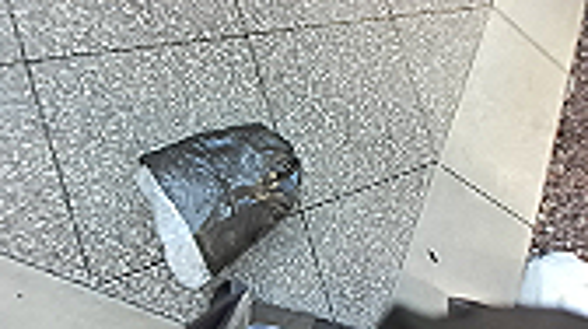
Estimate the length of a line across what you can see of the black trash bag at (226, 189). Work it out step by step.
True size ≈ 28.2 cm
Opposite edges: (200, 136), (253, 242)
Apparent size = √((253 − 200)² + (242 − 136)²) = 119 px
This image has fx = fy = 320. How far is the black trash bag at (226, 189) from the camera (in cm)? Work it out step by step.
Distance = focal length × true size / apparent size = 320 × 28.2 / 119 = 75.8 cm
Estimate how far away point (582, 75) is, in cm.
170.5
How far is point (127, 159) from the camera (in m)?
0.78
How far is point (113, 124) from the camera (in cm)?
78.2
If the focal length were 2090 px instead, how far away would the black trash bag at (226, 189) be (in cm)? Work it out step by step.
Distance = focal length × true size / apparent size = 2090 × 28.2 / 119 = 495.3 cm
